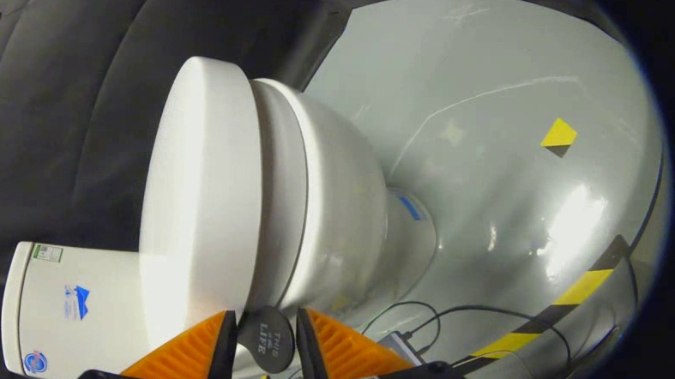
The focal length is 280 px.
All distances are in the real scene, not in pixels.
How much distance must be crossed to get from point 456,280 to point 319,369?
1.258 feet

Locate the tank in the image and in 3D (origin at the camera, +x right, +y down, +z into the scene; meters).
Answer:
(67,306), at (-0.391, 0.210, 0.238)

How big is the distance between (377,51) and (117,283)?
0.787 meters

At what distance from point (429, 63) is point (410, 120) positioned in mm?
153

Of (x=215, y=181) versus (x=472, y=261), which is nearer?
(x=215, y=181)

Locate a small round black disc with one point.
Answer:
(265, 340)

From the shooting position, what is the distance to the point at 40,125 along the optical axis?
16.00 inches

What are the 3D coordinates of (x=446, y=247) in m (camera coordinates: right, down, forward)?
(0.183, 0.103, 0.429)

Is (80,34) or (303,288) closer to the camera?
(303,288)

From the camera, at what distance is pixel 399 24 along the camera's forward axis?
559 millimetres

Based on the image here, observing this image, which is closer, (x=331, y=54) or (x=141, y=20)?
(x=141, y=20)

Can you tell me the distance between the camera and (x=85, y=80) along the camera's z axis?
436 millimetres

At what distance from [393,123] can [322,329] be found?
506 millimetres

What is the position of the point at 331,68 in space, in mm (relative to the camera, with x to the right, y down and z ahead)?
(2, -386, 722)

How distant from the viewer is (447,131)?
0.461 m

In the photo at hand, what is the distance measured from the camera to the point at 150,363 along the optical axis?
69 millimetres

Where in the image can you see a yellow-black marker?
(558, 136)

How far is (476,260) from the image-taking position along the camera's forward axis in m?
0.386

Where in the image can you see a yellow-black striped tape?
[564,302]

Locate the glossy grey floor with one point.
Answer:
(505, 135)

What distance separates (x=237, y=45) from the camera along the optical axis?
0.644 metres

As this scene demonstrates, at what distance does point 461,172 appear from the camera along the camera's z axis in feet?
1.422
